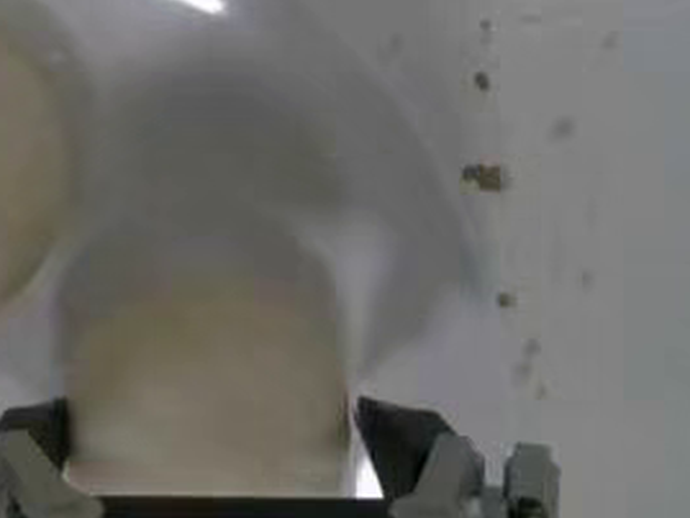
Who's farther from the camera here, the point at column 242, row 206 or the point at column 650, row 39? the point at column 650, row 39
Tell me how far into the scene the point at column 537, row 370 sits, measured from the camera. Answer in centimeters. 28.3 centimetres
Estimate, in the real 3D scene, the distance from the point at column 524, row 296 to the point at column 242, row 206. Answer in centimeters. 9.8 centimetres
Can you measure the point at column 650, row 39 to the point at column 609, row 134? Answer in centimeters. 3.5 centimetres
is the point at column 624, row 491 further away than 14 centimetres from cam yes
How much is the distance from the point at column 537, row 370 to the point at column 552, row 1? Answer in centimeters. 11.7 centimetres
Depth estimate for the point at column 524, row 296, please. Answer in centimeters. 28.0 centimetres
